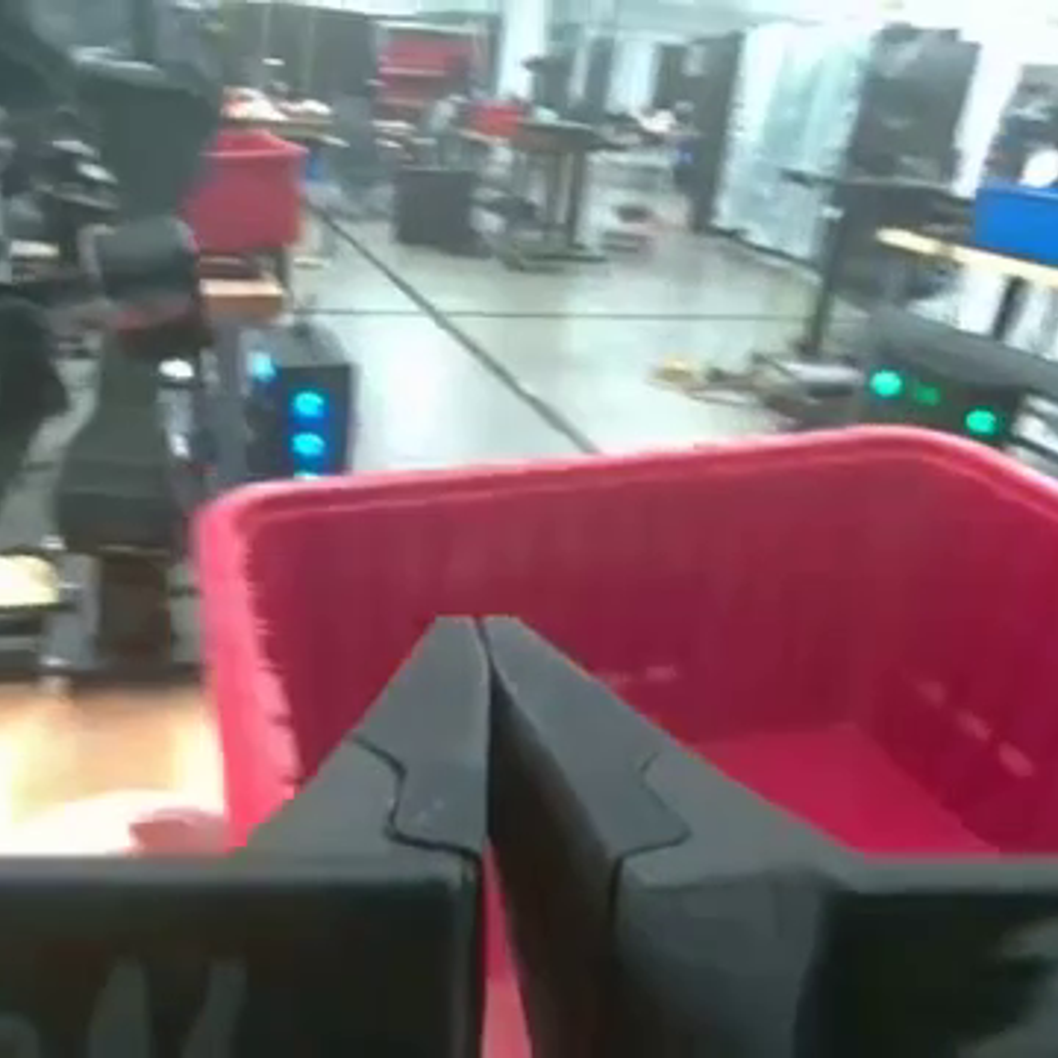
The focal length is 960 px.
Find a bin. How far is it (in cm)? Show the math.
Pixel: (248, 195)
Edges: (240, 250), (246, 129)
Size in the image = √((246 − 240)² + (250 − 129)²) = 121 px
True size ≈ 26.1 cm
Distance from the camera = focal length × true size ÷ size in the image = 960 × 26.1 ÷ 121 = 207.1 cm
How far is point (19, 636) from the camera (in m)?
0.69
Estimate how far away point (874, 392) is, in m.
3.54
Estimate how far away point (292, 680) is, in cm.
52.4
